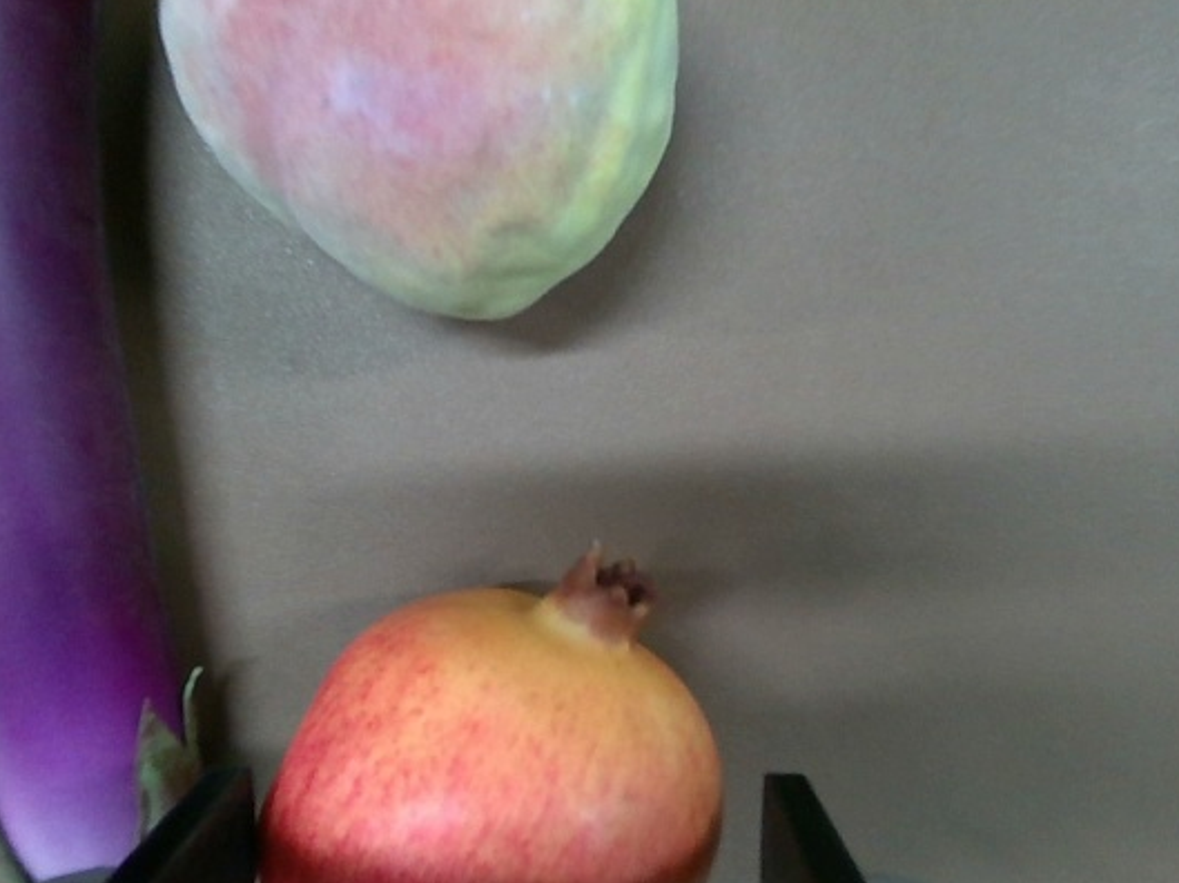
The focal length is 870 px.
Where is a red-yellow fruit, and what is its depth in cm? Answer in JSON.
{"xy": [491, 797], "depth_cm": 12.3}
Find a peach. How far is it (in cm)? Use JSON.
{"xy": [424, 105], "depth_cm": 11.3}
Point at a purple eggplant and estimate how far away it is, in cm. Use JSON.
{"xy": [3, 429], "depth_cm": 14.4}
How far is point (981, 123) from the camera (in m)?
0.163
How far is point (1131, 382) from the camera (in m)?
0.167
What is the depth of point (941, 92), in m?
0.163
